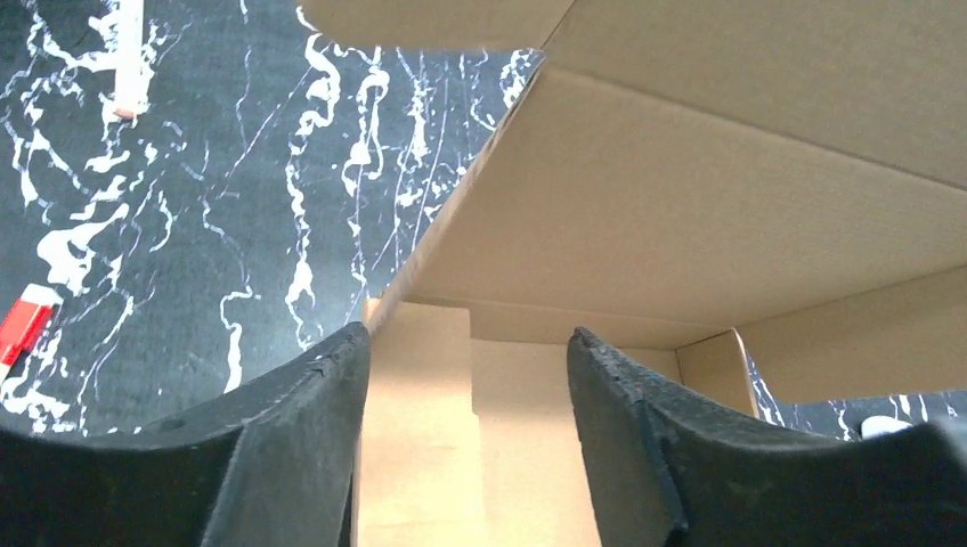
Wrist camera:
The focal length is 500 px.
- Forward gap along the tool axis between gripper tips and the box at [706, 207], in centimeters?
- 5.2 cm
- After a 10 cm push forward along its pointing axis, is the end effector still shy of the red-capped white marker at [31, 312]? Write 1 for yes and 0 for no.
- 0
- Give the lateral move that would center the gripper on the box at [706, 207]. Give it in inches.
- right: 3.4 in
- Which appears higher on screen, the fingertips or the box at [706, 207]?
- the box at [706, 207]
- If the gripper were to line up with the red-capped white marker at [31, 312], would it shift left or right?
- left
